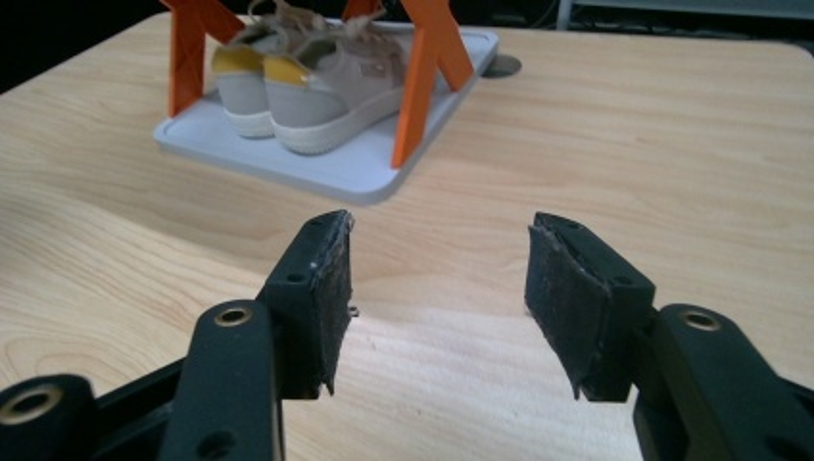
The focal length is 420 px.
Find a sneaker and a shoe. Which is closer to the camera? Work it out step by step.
Sneaker: at (335, 85), depth ≈ 28.7 cm
Shoe: at (275, 33), depth ≈ 32.3 cm
Comparison: 28.7 < 32.3
Closer: sneaker
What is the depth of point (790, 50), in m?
0.35
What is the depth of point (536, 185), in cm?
27.7
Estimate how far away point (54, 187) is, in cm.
34.6
